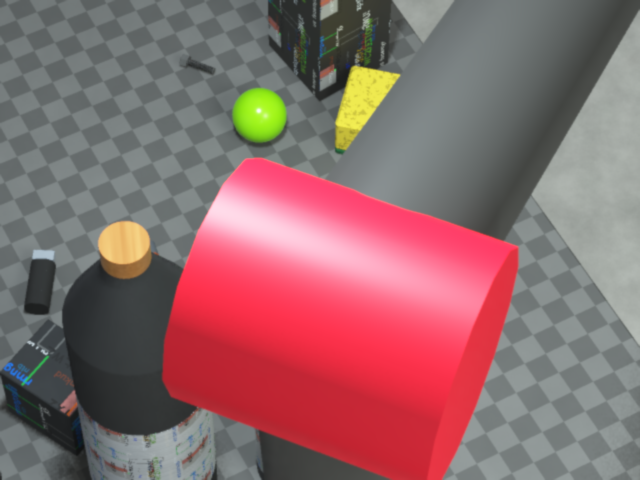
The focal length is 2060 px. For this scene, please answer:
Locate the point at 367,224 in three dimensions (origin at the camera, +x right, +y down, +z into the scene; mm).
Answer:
(18, -6, 792)

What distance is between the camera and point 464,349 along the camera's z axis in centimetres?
76.3

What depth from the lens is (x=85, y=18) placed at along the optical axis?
1.697 metres

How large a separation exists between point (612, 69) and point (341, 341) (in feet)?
5.966

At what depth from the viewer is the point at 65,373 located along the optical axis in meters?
1.443

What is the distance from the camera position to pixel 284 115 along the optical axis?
1608mm

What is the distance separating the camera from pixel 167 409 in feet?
4.228

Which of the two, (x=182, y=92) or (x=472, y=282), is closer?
(x=472, y=282)

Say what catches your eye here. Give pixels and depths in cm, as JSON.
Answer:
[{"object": "bolt", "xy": [195, 64], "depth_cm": 166.3}, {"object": "bottle", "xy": [130, 366], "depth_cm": 124.0}]

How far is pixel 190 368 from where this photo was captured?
2.614ft

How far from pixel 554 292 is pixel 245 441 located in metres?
0.263

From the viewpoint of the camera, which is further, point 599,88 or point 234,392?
point 599,88

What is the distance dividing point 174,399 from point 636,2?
42.6 centimetres

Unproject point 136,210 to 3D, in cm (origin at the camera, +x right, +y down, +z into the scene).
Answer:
(-14.2, -2.3, 159.1)

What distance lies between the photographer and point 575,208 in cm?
242.2

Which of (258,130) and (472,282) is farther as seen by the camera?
(258,130)

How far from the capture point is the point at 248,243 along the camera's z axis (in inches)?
30.83

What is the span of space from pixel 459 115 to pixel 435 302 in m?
0.128
